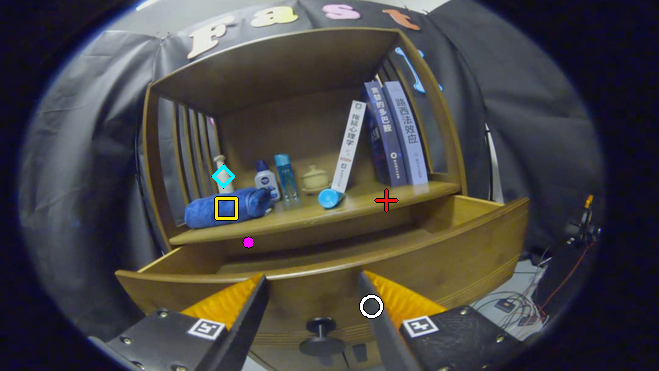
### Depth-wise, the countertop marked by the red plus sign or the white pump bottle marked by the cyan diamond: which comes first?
countertop

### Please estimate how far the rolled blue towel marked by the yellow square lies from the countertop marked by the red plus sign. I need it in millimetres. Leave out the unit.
277

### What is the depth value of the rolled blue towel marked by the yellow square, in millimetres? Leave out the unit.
330

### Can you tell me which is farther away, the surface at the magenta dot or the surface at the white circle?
surface at the magenta dot

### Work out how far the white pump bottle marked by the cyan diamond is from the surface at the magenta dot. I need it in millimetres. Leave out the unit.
227

